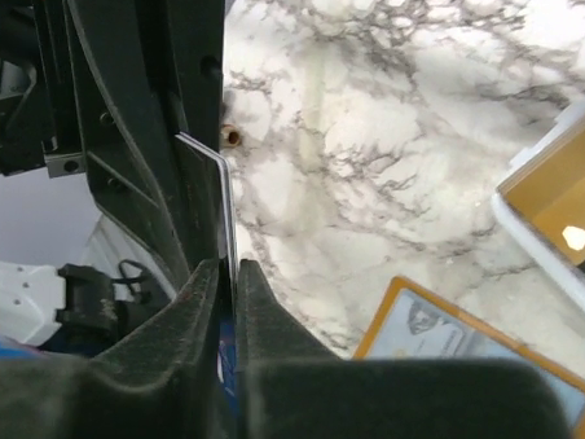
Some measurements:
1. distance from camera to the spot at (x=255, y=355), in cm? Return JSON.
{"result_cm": 7.9}
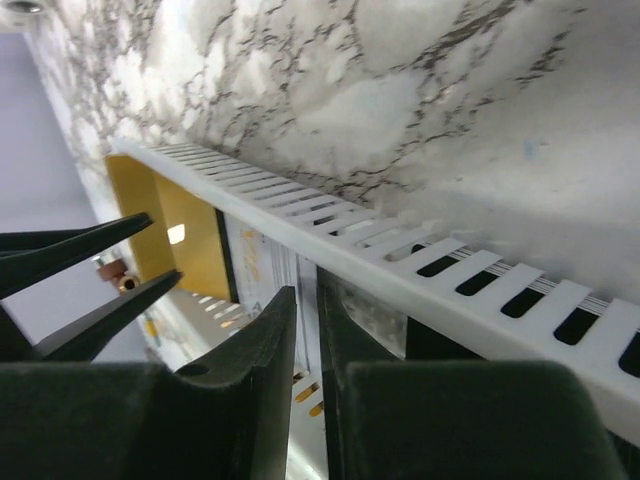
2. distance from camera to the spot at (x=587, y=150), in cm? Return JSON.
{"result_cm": 7.7}
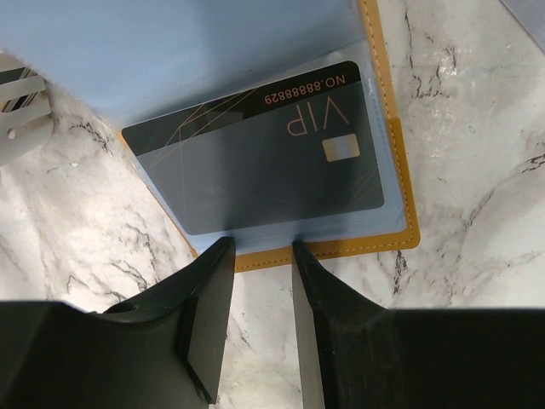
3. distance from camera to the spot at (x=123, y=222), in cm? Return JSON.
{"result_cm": 16.8}
